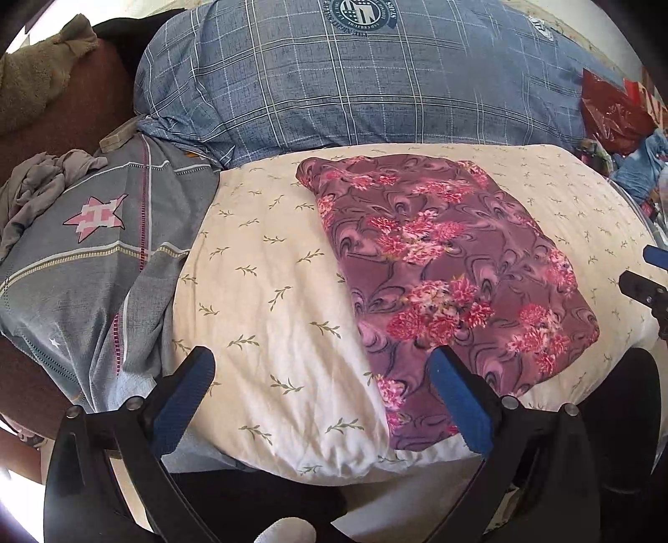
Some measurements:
Query: Report the depth value at the large blue plaid pillow seen at x=355, y=84.
Result: About 374 millimetres
Query: From the camera, how far is the point at x=230, y=319?
Result: About 216 millimetres
Query: Which of the two, the point at x=215, y=256 or the point at x=436, y=448, is further from the camera?
Result: The point at x=215, y=256
Query: Give me the depth of the point at x=507, y=399.
Result: About 63 millimetres
Query: From this vantage point, how far off is the point at x=486, y=322?
Result: About 152 millimetres
Query: Depth estimate for the point at x=393, y=337, please.
Result: About 154 millimetres
